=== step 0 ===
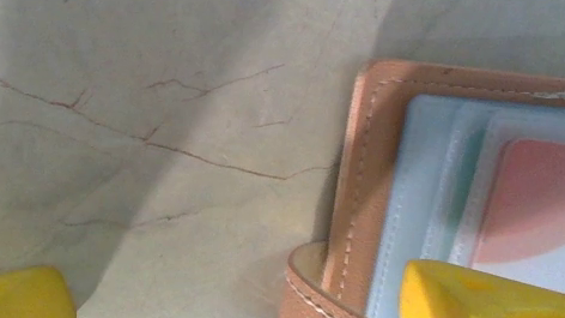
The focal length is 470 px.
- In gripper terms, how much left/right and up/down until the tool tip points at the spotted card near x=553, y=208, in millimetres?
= 64 to the right, 15 up
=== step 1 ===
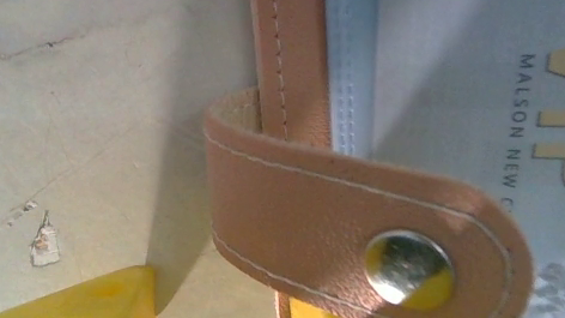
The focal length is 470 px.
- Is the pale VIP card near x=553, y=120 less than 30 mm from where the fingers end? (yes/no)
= no
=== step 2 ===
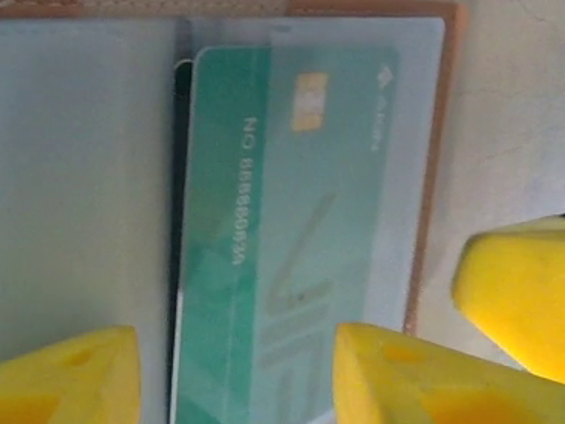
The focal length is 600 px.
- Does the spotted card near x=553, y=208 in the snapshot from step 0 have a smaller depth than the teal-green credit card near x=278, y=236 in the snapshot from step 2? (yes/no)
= yes
